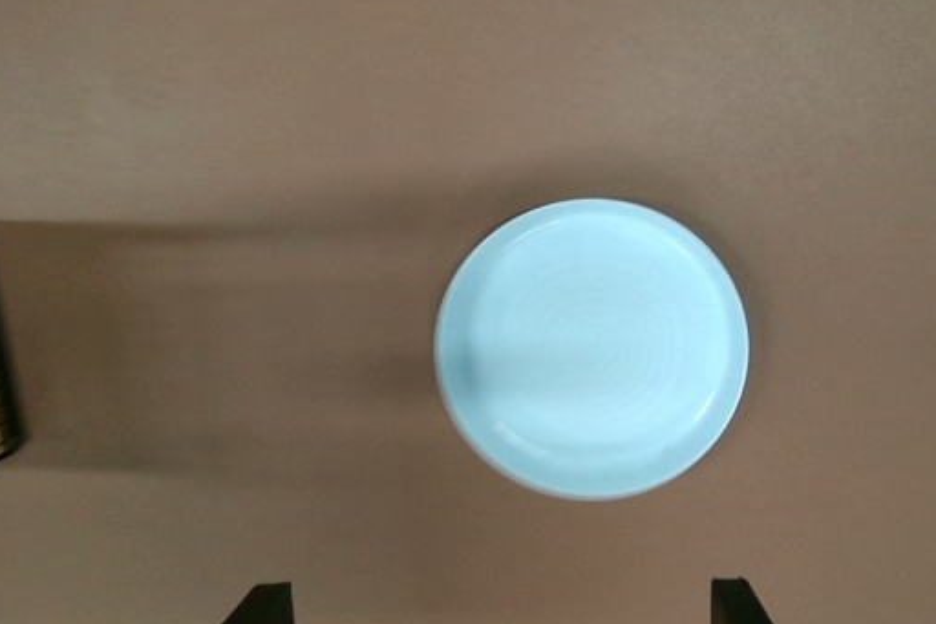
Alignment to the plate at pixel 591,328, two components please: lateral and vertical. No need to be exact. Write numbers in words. right four centimetres, then up three centimetres
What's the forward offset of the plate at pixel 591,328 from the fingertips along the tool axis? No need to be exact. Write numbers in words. twenty-eight centimetres
